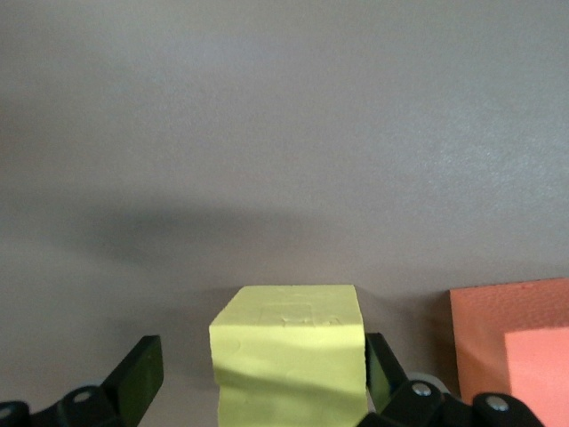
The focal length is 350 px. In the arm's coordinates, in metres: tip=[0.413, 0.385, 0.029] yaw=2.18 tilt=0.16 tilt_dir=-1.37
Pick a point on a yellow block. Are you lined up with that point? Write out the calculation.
Yellow block: pixel (289, 342)
Going straight down, the gripper lands at: (263, 340)
Offset right in the image ≈ 0.015 m
Offset up in the image ≈ 0.010 m
Image right, in the arm's axes = (cos(yaw), sin(yaw)) = (cos(2.18), sin(2.18)) = (-0.572, 0.820)
Image up, in the arm's axes = (-sin(yaw), cos(yaw)) = (-0.820, -0.572)
Move = offset right × image right + offset up × image up = 0.015 × (-0.572, 0.820) + 0.010 × (-0.820, -0.572) = (-0.017, 0.007) m
New position = tip + move = (0.413, 0.385) + (-0.017, 0.007) = (0.396, 0.392) m
Length of the move = √((-0.017)² + 0.007²) = 0.018 m
Lined up (within 0.02 m)? 0.018 < 0.02, so yes
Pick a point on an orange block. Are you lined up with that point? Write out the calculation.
Orange block: pixel (512, 325)
Going straight down, the gripper lands at: (263, 340)
Offset right in the image ≈ 0.104 m
Offset up in the image ≈ 0.016 m
Image right, in the arm's axes = (cos(yaw), sin(yaw)) = (cos(2.18), sin(2.18)) = (-0.572, 0.820)
Image up, in the arm's axes = (-sin(yaw), cos(yaw)) = (-0.820, -0.572)
Move = offset right × image right + offset up × image up = 0.104 × (-0.572, 0.820) + 0.016 × (-0.820, -0.572) = (-0.073, 0.076) m
New position = tip + move = (0.413, 0.385) + (-0.073, 0.076) = (0.340, 0.461) m
Length of the move = √((-0.073)² + 0.076²) = 0.105 m
Lined up (within 0.02 m)? 0.105 ≥ 0.02, so no
